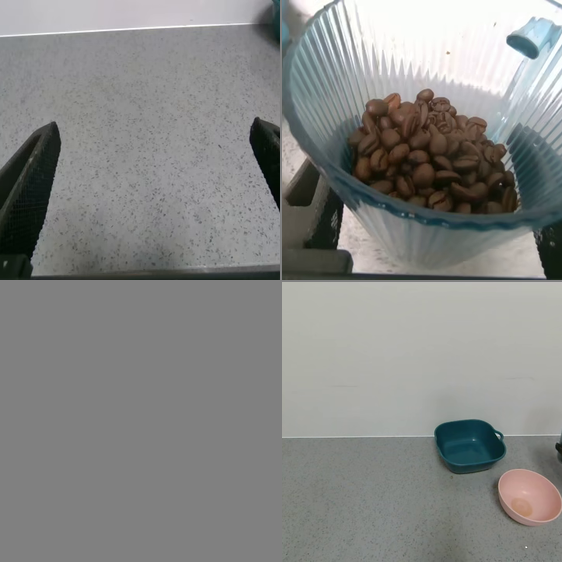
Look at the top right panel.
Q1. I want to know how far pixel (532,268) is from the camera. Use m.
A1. 0.24 m

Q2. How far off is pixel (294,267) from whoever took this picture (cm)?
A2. 6 cm

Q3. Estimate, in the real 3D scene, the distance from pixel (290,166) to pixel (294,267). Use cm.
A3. 21 cm

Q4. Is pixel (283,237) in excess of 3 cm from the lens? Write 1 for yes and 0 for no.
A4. 1

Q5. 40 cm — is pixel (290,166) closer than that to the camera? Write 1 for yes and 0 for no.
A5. 1

